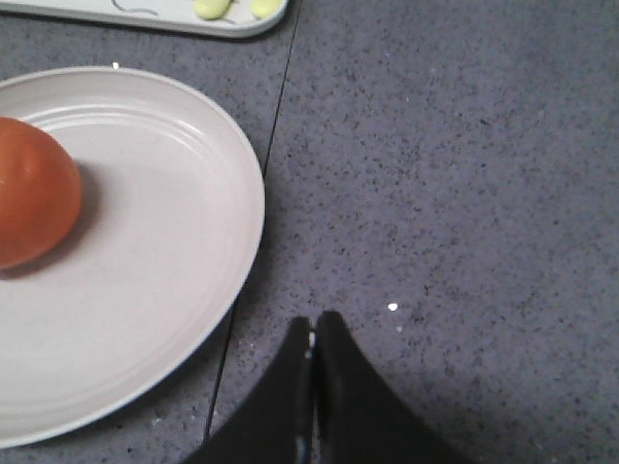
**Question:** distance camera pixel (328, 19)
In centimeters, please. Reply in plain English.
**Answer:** Looks like 35.0 cm.

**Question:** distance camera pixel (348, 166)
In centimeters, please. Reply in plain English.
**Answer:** Looks like 28.2 cm.

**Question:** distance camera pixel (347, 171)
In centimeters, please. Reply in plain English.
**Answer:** Looks like 28.0 cm.

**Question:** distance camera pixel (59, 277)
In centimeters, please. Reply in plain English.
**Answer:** Looks like 24.7 cm.

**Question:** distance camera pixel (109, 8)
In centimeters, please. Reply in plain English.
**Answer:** Looks like 35.0 cm.

